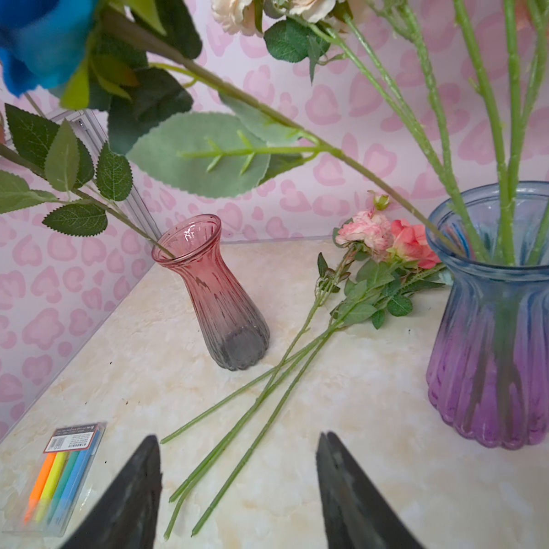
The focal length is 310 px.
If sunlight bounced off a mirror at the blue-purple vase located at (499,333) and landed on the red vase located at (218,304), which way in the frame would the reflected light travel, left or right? Left
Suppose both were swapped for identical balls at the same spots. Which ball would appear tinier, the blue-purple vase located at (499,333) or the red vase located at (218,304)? The red vase
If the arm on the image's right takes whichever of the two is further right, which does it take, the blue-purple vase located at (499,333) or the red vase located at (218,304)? The blue-purple vase
